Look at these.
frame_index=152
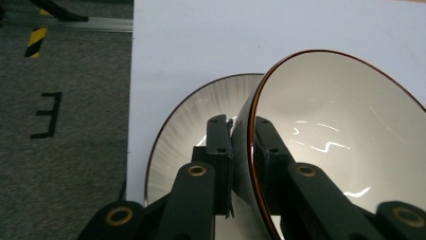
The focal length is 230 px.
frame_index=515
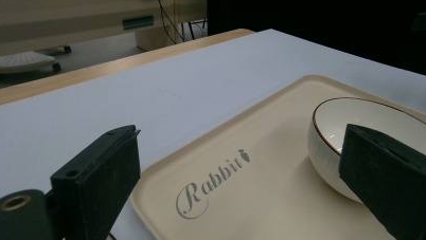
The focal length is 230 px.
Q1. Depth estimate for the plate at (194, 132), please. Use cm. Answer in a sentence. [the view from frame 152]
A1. The z-distance from the camera to the plate at (194, 132) is 17.3cm.

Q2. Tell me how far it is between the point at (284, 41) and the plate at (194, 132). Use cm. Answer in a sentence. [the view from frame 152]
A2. The actual distance between the point at (284, 41) and the plate at (194, 132) is close to 17.5cm.

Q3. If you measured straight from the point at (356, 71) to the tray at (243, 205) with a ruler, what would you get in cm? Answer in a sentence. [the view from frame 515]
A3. The straight-line distance between the point at (356, 71) and the tray at (243, 205) is 40.8cm.

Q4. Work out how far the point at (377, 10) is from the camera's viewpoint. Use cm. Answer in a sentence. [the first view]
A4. From where the picture was taken, the point at (377, 10) is about 35.6cm away.

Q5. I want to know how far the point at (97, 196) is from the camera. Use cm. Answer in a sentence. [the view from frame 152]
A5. The photo places the point at (97, 196) at a depth of 72.4cm.

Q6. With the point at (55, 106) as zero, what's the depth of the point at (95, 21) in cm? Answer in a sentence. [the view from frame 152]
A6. The camera's distance to the point at (95, 21) is greater than its distance to the point at (55, 106) by 24.7cm.

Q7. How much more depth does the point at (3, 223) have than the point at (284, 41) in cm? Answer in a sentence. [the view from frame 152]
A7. Subtracting the depth of the point at (284, 41) from that of the point at (3, 223) gives 37.5cm.

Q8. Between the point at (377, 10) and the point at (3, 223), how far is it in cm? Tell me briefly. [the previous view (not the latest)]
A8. The point at (3, 223) and the point at (377, 10) are 101.1cm apart.

